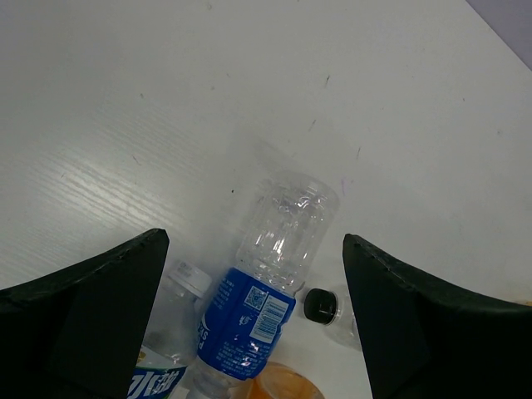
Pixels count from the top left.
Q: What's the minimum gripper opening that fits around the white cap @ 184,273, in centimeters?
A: 1.6 cm
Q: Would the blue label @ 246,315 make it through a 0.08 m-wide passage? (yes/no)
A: yes
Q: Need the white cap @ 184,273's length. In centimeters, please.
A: 3.1 cm
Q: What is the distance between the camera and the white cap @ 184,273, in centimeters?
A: 24.0 cm
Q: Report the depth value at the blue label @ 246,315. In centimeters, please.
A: 23.8 cm
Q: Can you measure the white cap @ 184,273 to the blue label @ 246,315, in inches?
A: 2.2 in
